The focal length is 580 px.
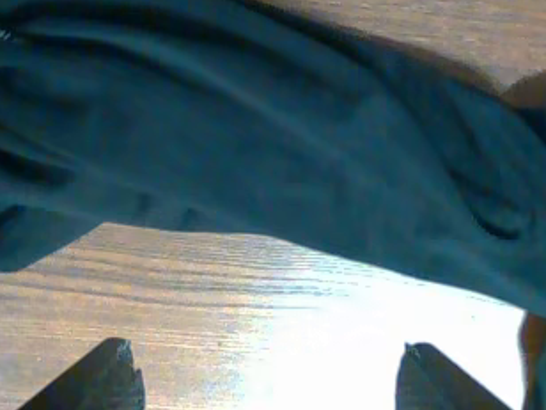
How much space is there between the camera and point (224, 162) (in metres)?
0.32

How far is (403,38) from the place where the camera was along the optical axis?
32.4 cm

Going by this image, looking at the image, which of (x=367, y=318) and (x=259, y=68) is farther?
(x=367, y=318)

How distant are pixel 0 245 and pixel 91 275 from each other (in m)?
0.05

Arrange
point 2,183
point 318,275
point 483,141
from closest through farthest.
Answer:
1. point 2,183
2. point 483,141
3. point 318,275

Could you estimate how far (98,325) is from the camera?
13.90 inches

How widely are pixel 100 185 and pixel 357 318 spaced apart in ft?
0.57

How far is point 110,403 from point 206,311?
0.27 m

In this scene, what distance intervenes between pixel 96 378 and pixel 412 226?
0.26 metres

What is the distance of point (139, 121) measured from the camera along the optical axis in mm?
303

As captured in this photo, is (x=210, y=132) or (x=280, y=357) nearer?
(x=210, y=132)

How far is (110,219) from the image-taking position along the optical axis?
317mm

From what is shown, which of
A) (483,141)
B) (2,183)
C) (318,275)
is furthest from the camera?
(318,275)

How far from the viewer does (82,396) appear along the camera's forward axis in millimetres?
72

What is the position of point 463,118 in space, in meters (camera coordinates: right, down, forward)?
(0.105, -0.048, 0.316)

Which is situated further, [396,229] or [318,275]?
[318,275]

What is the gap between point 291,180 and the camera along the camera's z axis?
1.041ft

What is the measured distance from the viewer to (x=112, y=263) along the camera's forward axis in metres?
0.34

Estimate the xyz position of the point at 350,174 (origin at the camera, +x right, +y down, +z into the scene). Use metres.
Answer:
(0.042, -0.017, 0.314)

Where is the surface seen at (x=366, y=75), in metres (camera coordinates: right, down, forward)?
(0.050, -0.070, 0.308)

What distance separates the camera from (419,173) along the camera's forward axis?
309 mm

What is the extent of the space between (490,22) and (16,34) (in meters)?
0.26
